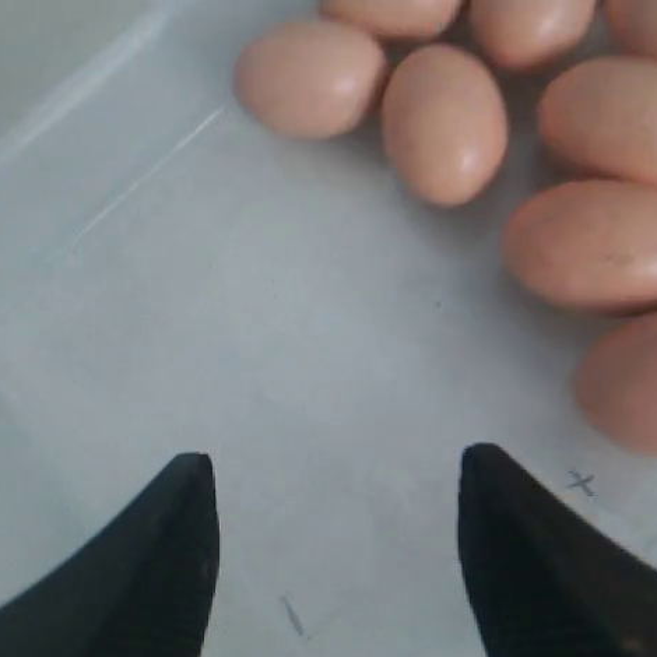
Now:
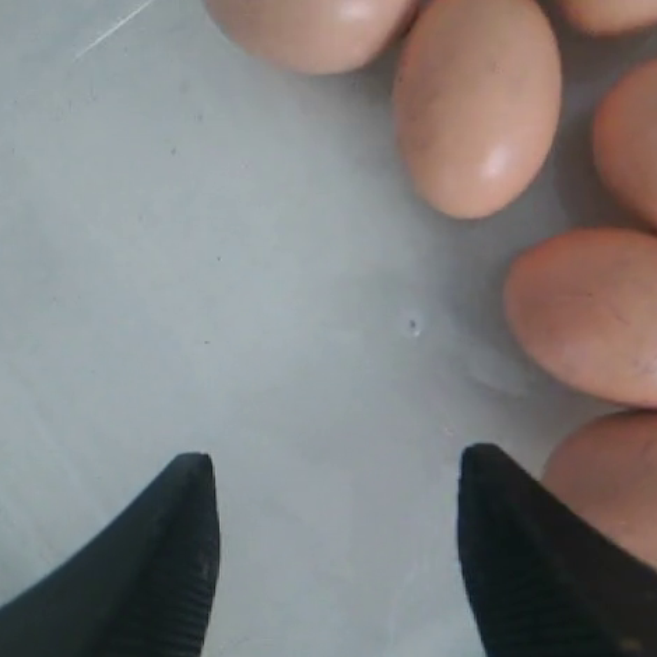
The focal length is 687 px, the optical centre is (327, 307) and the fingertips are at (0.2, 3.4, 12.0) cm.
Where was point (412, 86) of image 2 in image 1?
[391, 113]
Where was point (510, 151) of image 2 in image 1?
[473, 141]
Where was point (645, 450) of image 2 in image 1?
[649, 338]
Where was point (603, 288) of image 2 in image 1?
[573, 216]
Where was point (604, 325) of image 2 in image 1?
[582, 240]
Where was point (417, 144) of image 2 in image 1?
[402, 148]
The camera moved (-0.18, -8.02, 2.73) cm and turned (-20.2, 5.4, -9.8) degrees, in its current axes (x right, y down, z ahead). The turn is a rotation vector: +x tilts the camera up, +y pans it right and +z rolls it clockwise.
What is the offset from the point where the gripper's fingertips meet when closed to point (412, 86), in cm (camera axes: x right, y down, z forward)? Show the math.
Same point in image 1: (391, 113)
Lens distortion: small
Without the rotation = (391, 113) rotated by (20.2, -5.4, 9.8) degrees = (392, -176)
Parallax in y = -176 - 86 = -262 px
Pixels from centre = -176 - 307 = -483 px
Depth = (focal length × move down - pixels from centre × move ahead) / parallax = (687 × (-8.02) - (-483) × 2.73) / (-262) = (-5509.74 - (-1318.59)) / (-262) = -4191.15 / (-262) = 16.0 cm
Right of the camera = (x - centre x) × depth / focal length = (412 - 327) × 16.0 / 687 = 2.0 cm
Down from the camera = (y - centre y) × depth / focal length = (86 - 307) × 16.0 / 687 = -5.1 cm
Offset = (right, down, depth) - fingertips = (2.0, -5.1, 16.0) - (0.2, 3.4, 12.0) = (1.8, -8.5, 4.0) cm
Between the fingers? no
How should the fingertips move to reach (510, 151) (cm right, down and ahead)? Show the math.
Same point in image 1: (473, 141)
Lens distortion: small
Without the rotation = (473, 141) rotated by (20.2, -5.4, 9.8) degrees = (476, -117)
Parallax in y = -117 - 151 = -268 px
Pixels from centre = -117 - 307 = -424 px
Depth = (focal length × move down - pixels from centre × move ahead) / parallax = (687 × (-8.02) - (-424) × 2.73) / (-268) = (-5509.74 - (-1157.52)) / (-268) = -4352.22 / (-268) = 16.2 cm
Right of the camera = (x - centre x) × depth / focal length = (510 - 327) × 16.2 / 687 = 4.3 cm
Down from the camera = (y - centre y) × depth / focal length = (151 - 307) × 16.2 / 687 = -3.7 cm
Offset = (right, down, depth) - fingertips = (4.3, -3.7, 16.2) - (0.2, 3.4, 12.0) = (4.1, -7.1, 4.2) cm
Between the fingers? no
